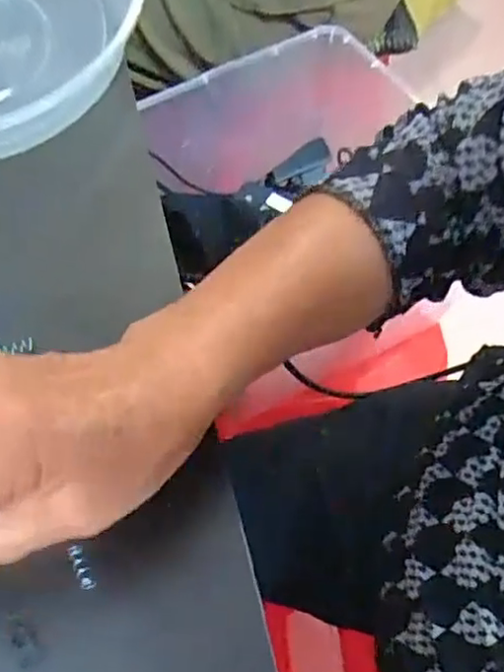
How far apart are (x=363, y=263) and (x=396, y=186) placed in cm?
3.9

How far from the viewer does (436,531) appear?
1.015 feet

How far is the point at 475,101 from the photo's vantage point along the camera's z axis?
0.995ft

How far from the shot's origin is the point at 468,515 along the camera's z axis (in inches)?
11.67

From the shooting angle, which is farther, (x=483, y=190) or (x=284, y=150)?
(x=284, y=150)

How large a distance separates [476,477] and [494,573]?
2.04 inches

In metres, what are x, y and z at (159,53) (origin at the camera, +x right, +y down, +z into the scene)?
(-0.128, -0.350, 0.880)

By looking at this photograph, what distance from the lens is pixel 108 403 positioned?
0.636 feet

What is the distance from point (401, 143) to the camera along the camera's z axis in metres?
0.314

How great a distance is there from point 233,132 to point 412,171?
1.335 ft

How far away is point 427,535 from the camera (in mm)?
312

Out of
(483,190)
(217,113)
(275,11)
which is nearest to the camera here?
(483,190)

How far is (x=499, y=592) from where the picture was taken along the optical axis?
0.270m

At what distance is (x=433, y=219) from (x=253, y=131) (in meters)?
0.415

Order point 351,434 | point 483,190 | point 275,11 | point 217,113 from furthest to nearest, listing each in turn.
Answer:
point 275,11 → point 217,113 → point 351,434 → point 483,190

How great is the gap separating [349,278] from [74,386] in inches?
5.31

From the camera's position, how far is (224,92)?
0.649 m

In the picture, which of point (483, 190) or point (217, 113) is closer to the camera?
point (483, 190)

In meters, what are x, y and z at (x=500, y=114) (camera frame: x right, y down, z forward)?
(0.094, -0.082, 0.283)

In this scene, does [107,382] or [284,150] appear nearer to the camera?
[107,382]

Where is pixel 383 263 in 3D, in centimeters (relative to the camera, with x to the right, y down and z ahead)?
(5.5, -2.8, 29.5)

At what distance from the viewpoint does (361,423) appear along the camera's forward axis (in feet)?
1.536
